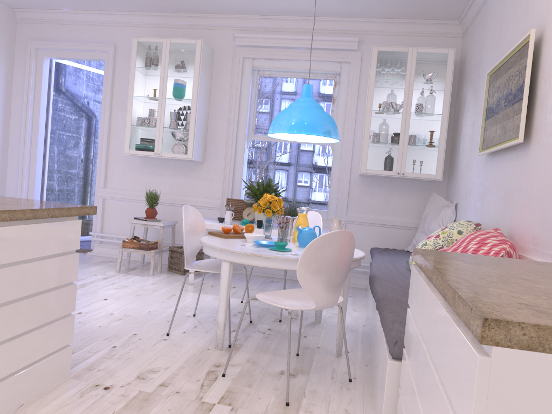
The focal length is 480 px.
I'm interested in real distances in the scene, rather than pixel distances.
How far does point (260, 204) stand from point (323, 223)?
1.99 metres

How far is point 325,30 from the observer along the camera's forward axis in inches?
209

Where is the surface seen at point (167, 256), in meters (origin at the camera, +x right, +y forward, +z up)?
(-1.29, 5.71, -0.59)

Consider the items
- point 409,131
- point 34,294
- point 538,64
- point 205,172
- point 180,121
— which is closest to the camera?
point 34,294

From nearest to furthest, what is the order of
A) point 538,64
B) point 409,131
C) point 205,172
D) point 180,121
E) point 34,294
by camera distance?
point 34,294 < point 538,64 < point 409,131 < point 180,121 < point 205,172

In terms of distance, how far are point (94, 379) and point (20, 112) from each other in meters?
4.79

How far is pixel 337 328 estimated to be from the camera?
2.97 meters

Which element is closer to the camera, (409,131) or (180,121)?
(409,131)

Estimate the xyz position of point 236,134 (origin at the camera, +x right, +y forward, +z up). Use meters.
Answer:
(-0.46, 5.54, 0.84)

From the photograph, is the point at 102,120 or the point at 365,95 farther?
the point at 102,120

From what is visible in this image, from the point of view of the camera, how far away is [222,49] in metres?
5.54

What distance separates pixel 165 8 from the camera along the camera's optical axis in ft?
17.9

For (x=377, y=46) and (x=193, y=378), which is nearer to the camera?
(x=193, y=378)

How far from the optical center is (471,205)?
156 inches

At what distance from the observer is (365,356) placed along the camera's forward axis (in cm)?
305

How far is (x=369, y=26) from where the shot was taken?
5.23 meters

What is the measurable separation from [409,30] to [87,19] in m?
3.81

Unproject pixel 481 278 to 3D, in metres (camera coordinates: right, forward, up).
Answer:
(0.51, 1.19, -0.18)

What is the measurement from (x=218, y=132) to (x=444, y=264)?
14.6 feet

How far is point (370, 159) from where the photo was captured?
16.0 ft

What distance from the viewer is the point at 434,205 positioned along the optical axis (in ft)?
16.3

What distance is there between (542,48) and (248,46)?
3.49 metres

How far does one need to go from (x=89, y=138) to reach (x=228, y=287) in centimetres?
471
